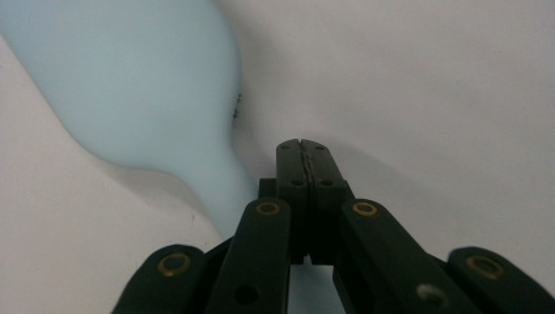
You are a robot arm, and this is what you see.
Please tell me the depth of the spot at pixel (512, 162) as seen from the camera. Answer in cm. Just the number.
11.9
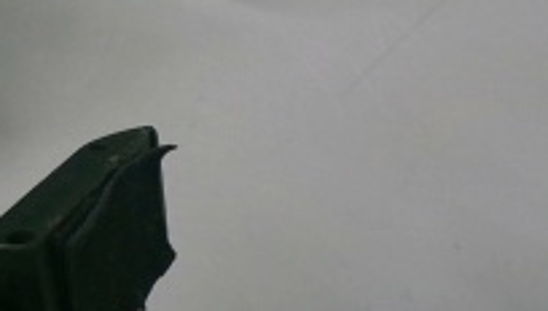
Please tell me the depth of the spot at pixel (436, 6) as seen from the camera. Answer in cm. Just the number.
27.1
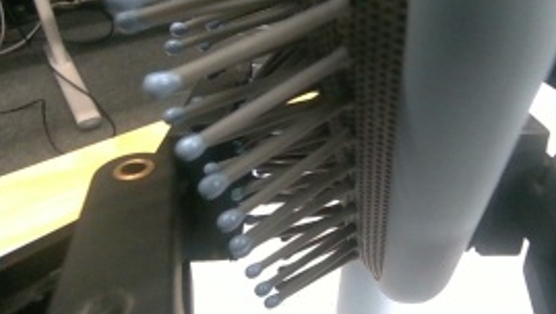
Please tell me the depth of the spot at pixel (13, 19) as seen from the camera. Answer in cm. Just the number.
161.5
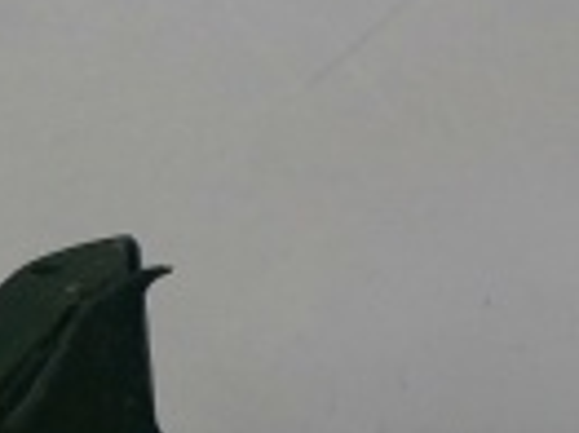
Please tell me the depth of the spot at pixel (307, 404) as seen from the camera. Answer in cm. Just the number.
16.7
